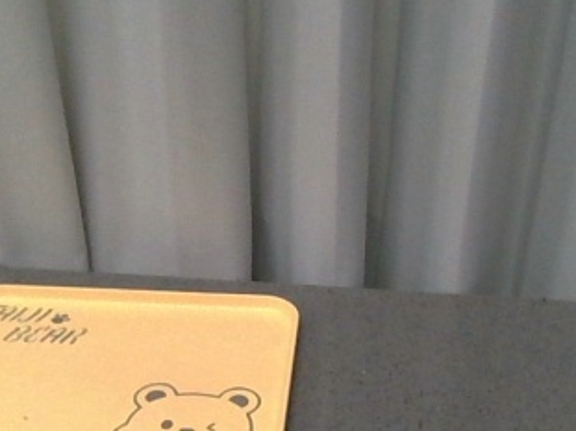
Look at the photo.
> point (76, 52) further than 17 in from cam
yes
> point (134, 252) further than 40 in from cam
no
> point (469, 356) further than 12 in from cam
yes
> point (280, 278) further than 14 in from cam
yes
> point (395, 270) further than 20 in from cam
yes
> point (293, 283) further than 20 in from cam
yes
